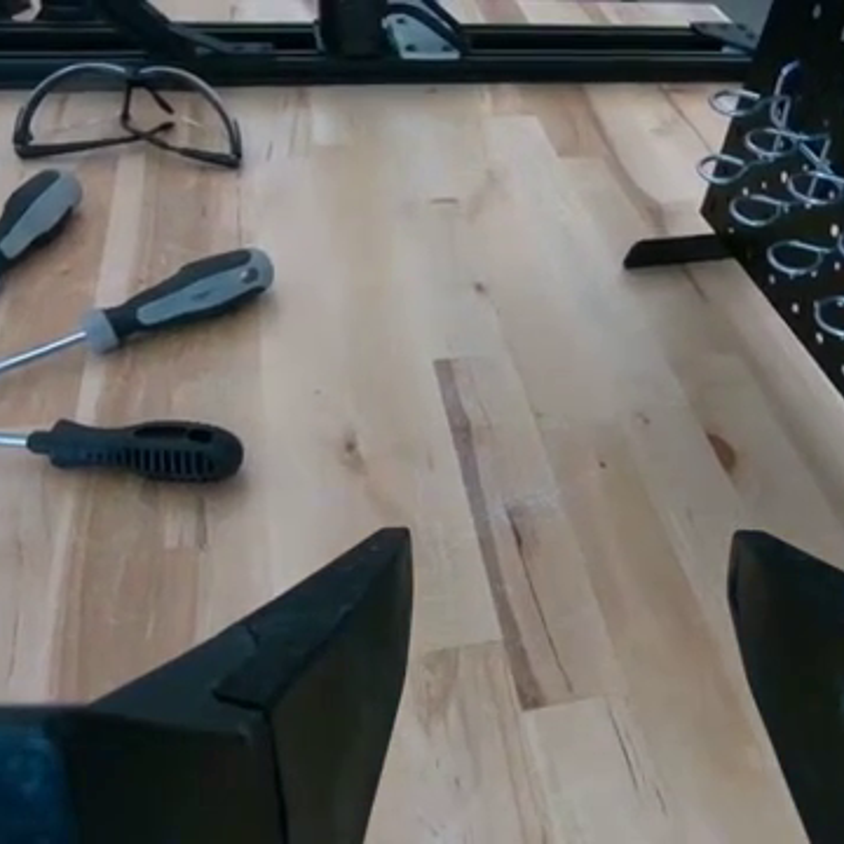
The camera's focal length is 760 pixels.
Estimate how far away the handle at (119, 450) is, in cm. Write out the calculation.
Real span ≈ 9.5 cm
Opposite edges: (29, 449), (242, 453)
Span in pixels = √((242 − 29)² + (453 − 449)²) = 213 px
Depth = focal length × real span ÷ span in pixels = 760 × 9.5 ÷ 213 = 33.9 cm
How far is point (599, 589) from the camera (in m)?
0.329
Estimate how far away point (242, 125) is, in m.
0.550
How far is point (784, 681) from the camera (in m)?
0.089
